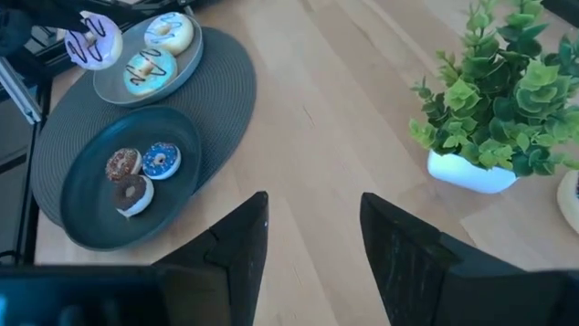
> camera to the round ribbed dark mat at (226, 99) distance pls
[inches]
16.0 inches
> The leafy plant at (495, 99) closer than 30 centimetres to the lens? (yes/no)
Yes
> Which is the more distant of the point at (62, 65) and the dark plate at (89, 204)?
The point at (62, 65)
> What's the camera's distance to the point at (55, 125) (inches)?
18.6 inches
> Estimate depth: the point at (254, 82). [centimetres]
41.2 centimetres
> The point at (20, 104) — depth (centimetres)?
49.2 centimetres
